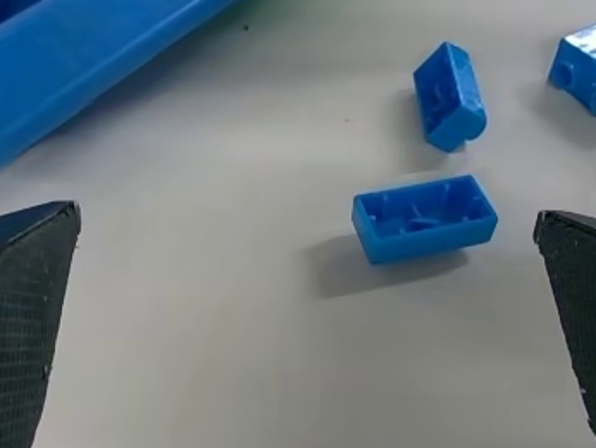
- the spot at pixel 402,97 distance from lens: 21.6 cm.
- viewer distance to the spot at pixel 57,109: 18.2 cm.
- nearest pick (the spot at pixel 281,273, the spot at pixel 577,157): The spot at pixel 281,273.
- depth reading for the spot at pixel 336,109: 21.2 cm.
